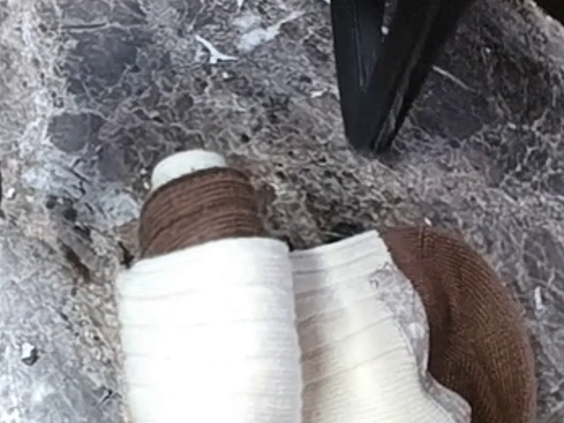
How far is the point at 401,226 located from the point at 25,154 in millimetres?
108

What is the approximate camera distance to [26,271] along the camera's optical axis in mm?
130

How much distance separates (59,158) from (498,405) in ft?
0.43

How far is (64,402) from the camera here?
113mm

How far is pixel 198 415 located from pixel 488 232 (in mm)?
91

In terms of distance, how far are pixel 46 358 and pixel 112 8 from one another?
126mm

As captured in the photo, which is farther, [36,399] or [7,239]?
[7,239]

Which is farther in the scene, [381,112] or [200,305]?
[381,112]

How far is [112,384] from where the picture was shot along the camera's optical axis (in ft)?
0.38

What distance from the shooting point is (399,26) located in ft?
0.38

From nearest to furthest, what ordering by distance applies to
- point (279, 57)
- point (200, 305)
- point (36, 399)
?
point (200, 305) → point (36, 399) → point (279, 57)

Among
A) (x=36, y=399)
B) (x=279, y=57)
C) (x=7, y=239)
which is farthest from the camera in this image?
(x=279, y=57)

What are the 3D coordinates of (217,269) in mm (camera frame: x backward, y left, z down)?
(-90, 10, 9)

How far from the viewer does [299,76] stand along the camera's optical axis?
16.5 centimetres

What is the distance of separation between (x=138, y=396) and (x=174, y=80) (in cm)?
10.5

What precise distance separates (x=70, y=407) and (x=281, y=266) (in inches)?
2.41

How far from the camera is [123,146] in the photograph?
15.1cm

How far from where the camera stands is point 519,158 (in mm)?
151

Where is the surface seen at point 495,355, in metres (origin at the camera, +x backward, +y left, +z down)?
(-0.109, -0.045, 0.030)

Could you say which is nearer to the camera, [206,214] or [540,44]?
[206,214]

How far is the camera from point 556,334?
0.405 ft

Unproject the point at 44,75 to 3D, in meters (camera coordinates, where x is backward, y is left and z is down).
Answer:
(-0.166, 0.077, -0.045)

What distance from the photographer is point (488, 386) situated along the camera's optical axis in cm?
10.8
